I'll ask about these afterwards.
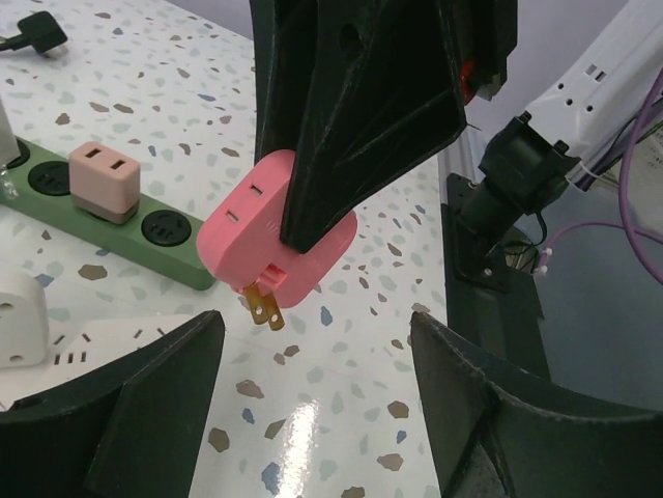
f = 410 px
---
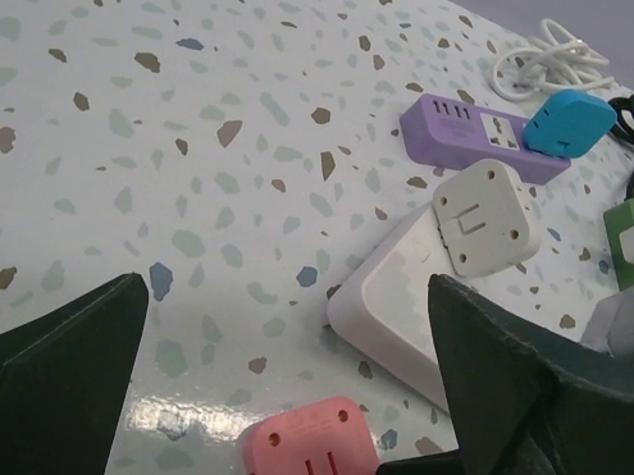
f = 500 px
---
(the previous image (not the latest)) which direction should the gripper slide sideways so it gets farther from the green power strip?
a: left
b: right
b: right
